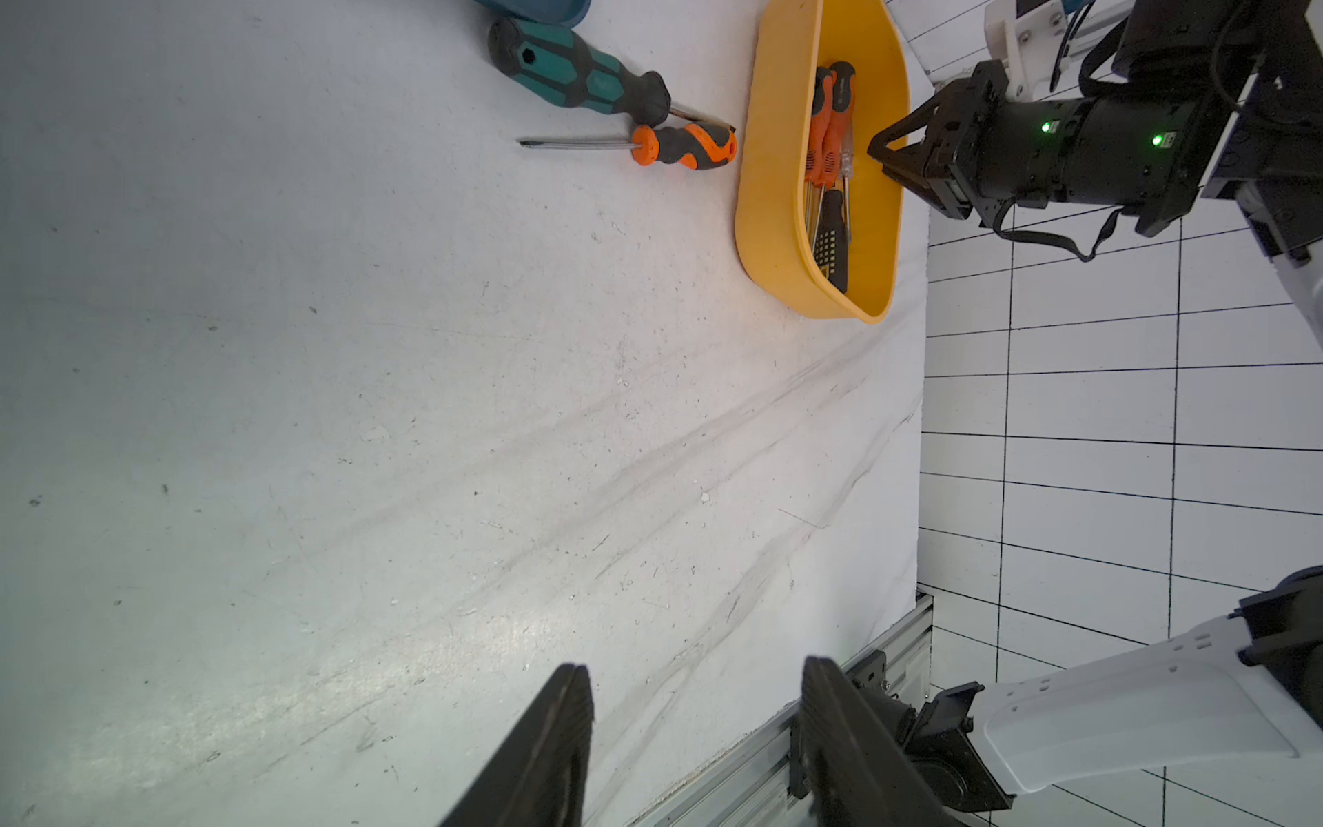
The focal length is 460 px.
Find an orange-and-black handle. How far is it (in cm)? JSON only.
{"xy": [843, 90], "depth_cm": 39.8}
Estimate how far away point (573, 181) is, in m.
0.250
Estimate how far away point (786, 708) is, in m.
0.429
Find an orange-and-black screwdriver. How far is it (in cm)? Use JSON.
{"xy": [695, 145], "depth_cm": 28.7}
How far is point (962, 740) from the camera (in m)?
0.378
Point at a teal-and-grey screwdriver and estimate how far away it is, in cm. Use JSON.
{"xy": [544, 56], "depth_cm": 20.7}
